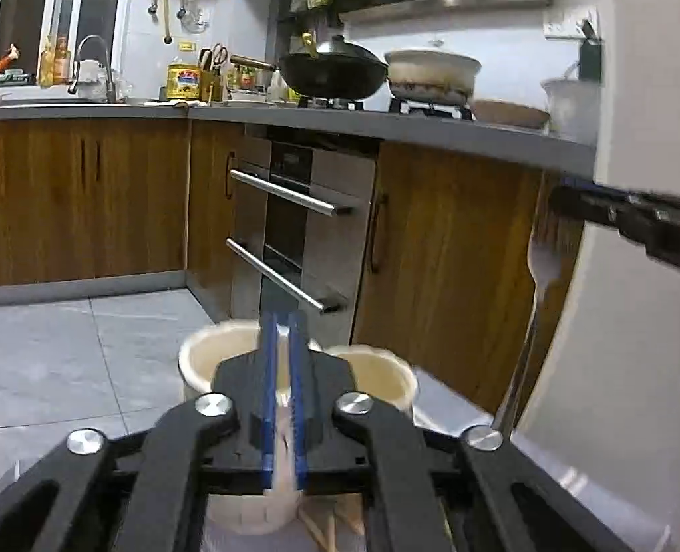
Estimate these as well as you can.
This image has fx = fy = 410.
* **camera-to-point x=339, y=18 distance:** 1.45 m
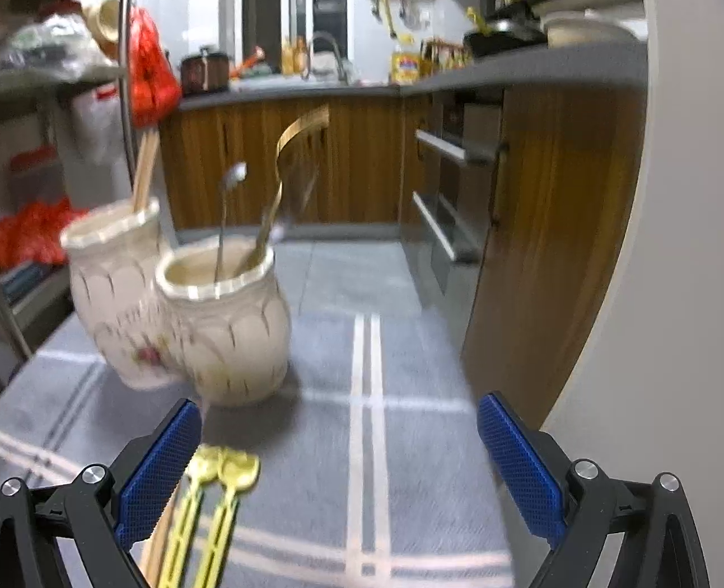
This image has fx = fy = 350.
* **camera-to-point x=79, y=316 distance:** 0.19 m
